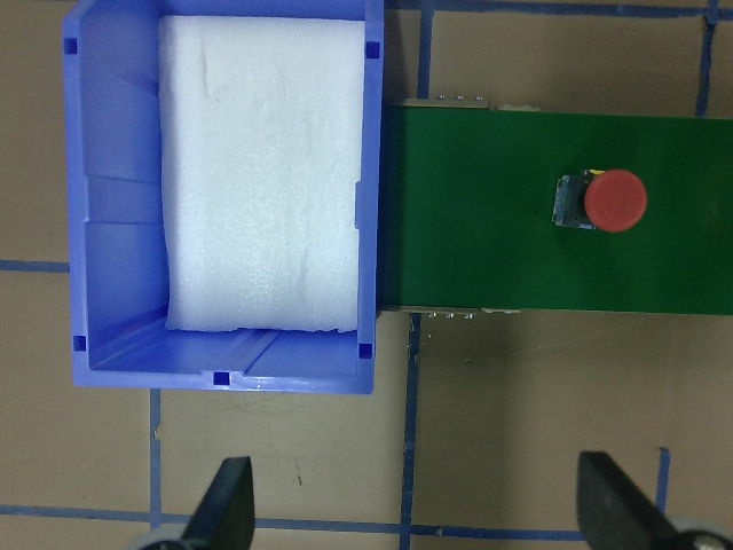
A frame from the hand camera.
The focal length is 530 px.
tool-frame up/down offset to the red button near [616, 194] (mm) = 89 up
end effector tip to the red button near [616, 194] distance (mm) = 251
